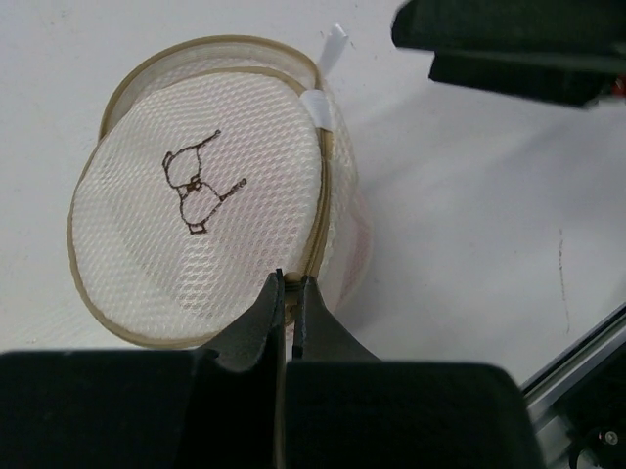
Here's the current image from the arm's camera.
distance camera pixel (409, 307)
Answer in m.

0.334 m

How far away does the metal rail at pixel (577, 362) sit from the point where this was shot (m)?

0.324 m

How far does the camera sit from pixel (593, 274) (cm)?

35.7 cm

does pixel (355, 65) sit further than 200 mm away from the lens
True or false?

true

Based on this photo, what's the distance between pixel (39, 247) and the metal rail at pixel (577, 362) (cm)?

47.4 cm

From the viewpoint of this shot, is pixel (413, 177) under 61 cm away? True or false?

true

